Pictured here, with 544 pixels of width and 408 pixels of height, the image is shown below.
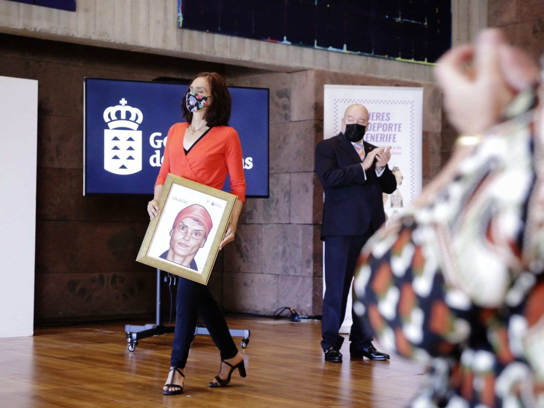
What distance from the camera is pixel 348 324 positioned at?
6083mm

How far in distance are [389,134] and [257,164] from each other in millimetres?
1120

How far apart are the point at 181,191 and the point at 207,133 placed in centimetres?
32

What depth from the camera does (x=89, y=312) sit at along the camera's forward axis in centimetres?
672

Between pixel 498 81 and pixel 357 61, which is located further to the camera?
pixel 357 61

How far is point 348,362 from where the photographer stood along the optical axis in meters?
4.38

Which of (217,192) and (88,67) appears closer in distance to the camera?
(217,192)

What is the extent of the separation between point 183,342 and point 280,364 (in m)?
1.14

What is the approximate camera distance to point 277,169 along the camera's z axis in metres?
7.13

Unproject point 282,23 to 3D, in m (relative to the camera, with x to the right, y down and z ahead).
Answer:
(0.09, -1.60, 6.66)

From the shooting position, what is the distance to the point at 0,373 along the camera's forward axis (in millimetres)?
3921

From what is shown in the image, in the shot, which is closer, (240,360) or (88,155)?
(240,360)

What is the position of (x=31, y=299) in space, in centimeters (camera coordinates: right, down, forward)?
(-176, 70, 553)

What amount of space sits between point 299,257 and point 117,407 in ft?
13.0

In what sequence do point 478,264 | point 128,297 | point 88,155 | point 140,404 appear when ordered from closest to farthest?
1. point 478,264
2. point 140,404
3. point 88,155
4. point 128,297

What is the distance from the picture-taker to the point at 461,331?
0.64 meters

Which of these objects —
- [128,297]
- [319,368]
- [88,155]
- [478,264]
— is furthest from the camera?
[128,297]

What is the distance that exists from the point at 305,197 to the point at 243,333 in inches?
79.8

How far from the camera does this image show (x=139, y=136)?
19.6ft

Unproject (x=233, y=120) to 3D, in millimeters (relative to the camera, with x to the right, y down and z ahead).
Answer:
(-315, -684, 6174)

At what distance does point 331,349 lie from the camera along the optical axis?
14.4 ft

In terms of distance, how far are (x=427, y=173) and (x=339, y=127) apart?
5.58 feet

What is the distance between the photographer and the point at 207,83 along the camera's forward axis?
11.3 feet
